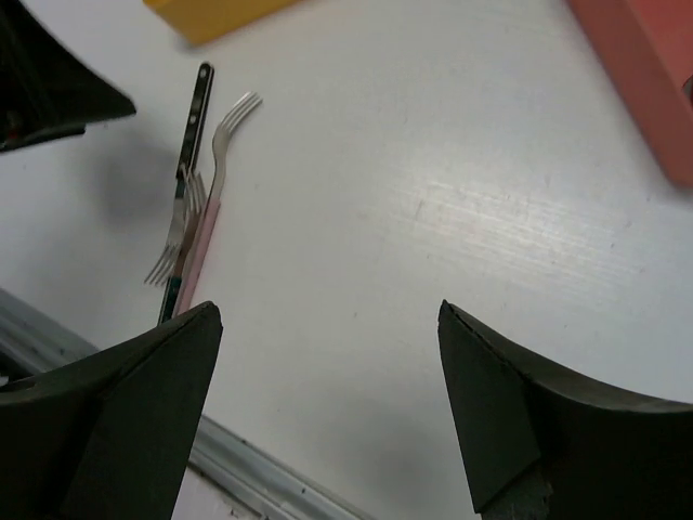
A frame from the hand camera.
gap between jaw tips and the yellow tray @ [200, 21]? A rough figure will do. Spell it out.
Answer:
three hundred fifty-six millimetres
